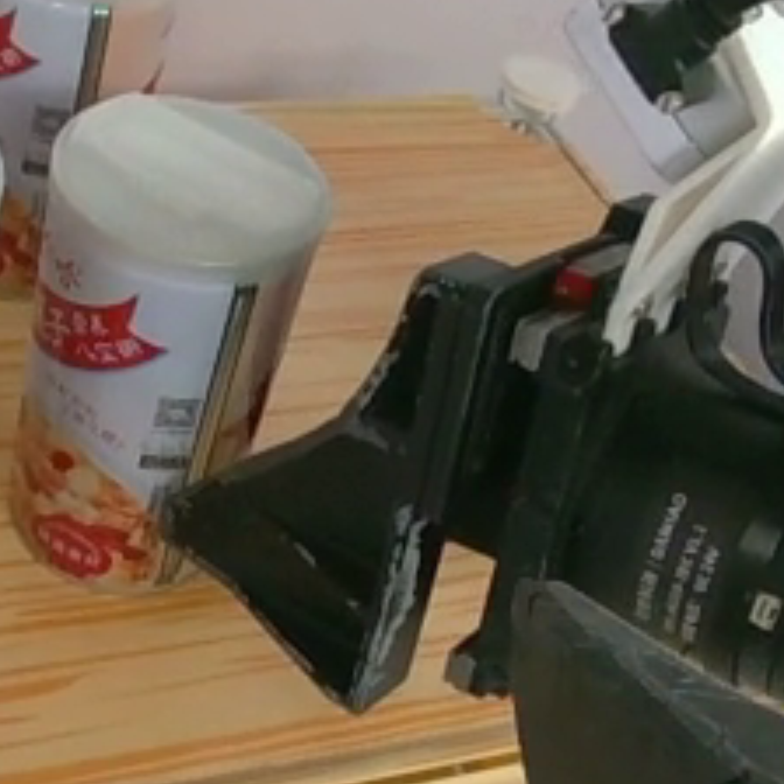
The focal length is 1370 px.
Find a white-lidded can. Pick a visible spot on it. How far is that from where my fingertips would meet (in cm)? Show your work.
Where the fingertips would meet: at (182, 624), depth: about 14.9 cm
White-lidded can: at (187, 215), depth: about 30.9 cm
Forward = object depth - fingertip depth = 30.9 - 14.9 = 16.0 cm
Right of the fingertips: about -0.1 cm
Down from the fingertips: about -7.3 cm
Distance = sqrt(forward^2 + right^2 + down^2) = sqrt(16.0^2 + (-0.1)^2 + (-7.3)^2) = 17.6 cm
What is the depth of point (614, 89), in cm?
25.2
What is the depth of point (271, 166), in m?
0.33
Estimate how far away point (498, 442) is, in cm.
27.4
